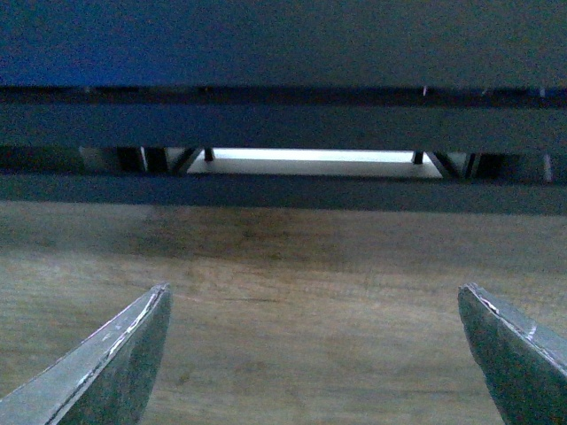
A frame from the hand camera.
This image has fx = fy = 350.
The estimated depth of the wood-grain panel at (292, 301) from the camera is 29 centimeters.
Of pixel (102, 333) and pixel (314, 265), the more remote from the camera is pixel (314, 265).
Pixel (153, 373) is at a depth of 9 centimeters.
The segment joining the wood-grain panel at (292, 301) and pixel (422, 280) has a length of 10 centimeters.
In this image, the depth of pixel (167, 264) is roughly 28 centimeters.
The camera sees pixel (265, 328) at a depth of 31 centimeters.
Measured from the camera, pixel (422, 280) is 27 centimeters away.
